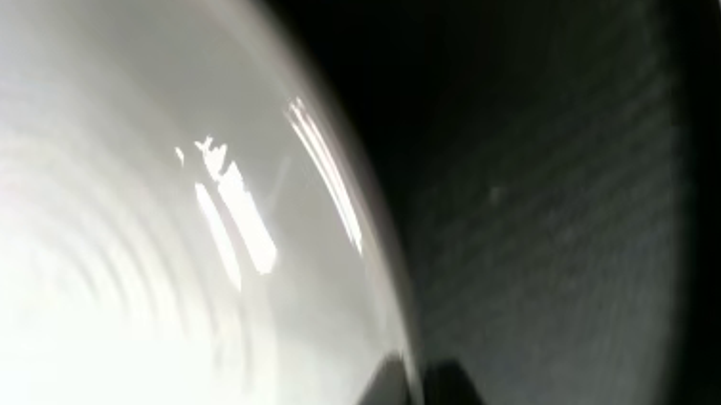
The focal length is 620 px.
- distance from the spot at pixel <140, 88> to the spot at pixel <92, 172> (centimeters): 2.2
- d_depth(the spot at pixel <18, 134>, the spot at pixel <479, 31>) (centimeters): 3.6
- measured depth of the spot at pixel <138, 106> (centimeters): 12.8
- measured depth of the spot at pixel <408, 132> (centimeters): 11.2
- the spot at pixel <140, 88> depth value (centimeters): 12.7
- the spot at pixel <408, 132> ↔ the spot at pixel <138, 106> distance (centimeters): 5.6
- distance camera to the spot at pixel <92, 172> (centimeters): 13.5
